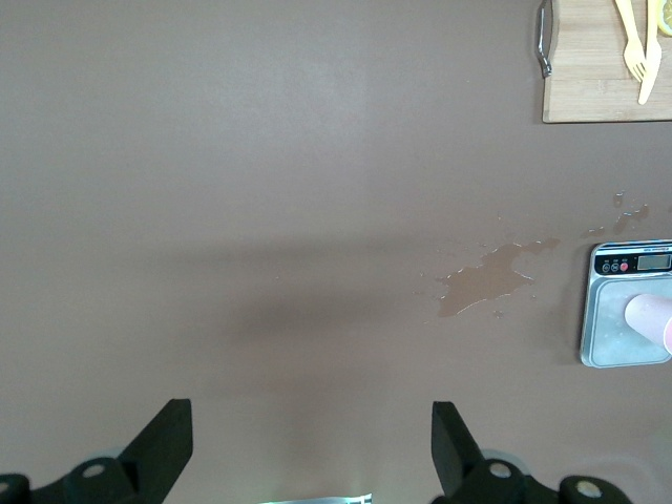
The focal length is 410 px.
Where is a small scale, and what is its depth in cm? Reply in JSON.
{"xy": [628, 270], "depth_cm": 61.6}
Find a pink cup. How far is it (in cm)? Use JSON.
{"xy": [647, 310], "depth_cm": 57.9}
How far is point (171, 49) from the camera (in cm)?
50.8
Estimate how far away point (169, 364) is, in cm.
60.2
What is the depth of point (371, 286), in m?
0.605
